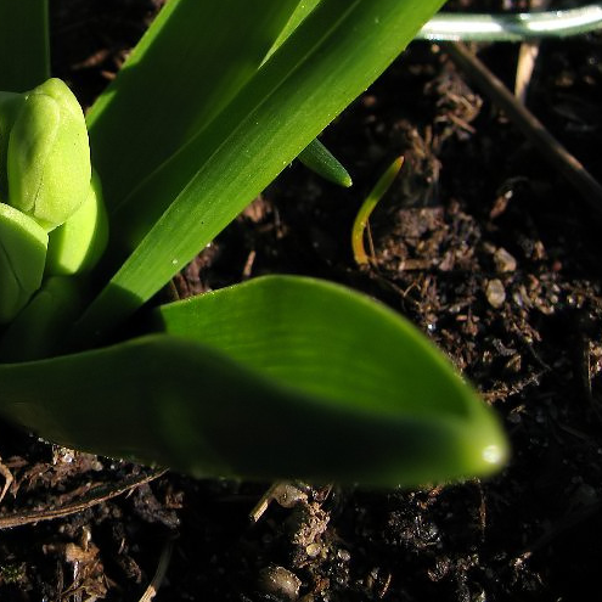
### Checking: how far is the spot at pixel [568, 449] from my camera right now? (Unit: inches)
9.4 in

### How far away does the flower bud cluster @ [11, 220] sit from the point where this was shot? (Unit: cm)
20.0 cm

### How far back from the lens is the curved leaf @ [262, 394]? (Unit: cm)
15.2 cm

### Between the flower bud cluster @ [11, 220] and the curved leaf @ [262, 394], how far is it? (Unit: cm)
6.3 cm

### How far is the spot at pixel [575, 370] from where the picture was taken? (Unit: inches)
9.7 in

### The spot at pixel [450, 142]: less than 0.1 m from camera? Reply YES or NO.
NO

